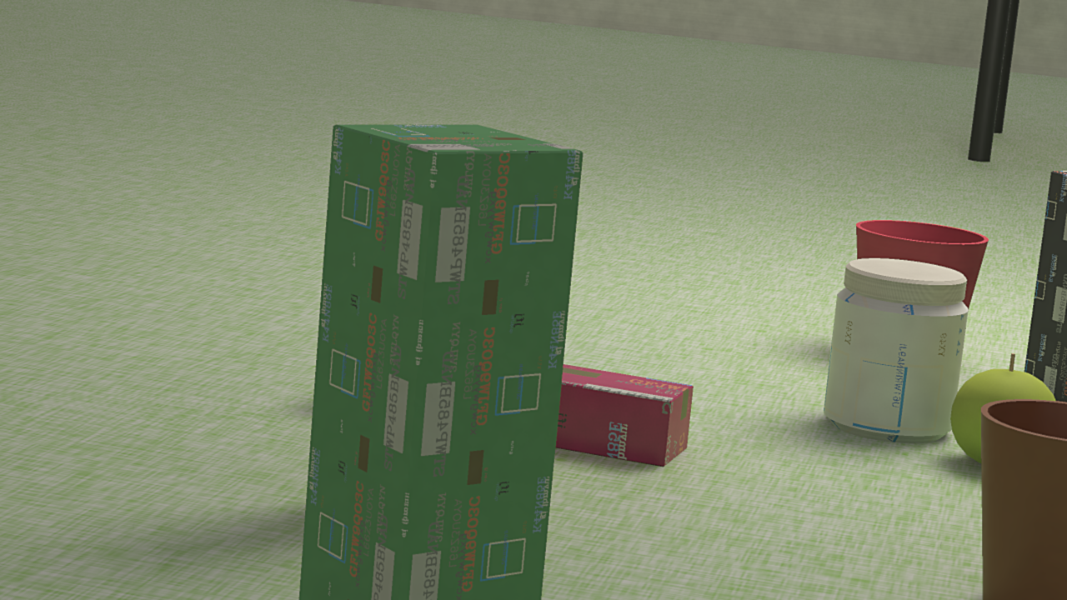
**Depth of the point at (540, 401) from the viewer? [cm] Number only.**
87

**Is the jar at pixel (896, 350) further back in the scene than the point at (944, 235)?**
No

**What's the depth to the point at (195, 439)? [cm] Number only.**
120

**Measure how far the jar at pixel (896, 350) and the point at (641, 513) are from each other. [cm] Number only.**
25

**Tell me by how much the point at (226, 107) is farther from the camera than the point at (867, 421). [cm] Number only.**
133

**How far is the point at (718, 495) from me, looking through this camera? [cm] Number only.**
118

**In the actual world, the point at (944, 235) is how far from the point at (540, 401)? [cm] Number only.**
77

